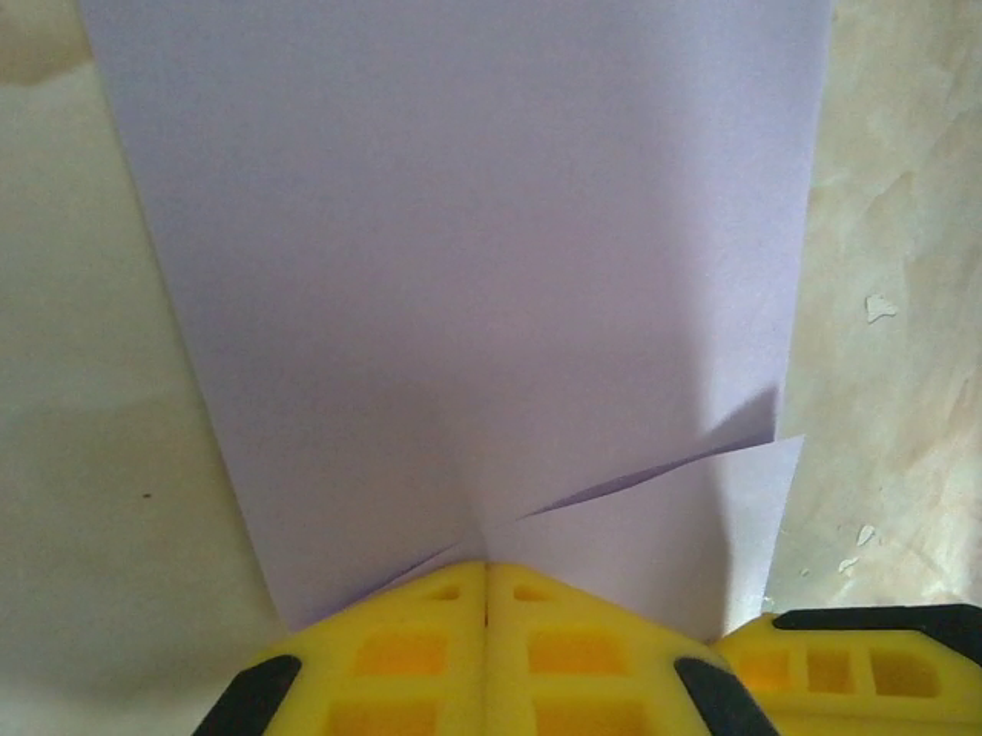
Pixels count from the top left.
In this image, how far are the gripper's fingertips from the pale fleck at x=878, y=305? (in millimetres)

117

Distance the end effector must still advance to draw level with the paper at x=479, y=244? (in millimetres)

9

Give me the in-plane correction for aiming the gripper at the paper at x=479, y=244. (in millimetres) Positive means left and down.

1, -52

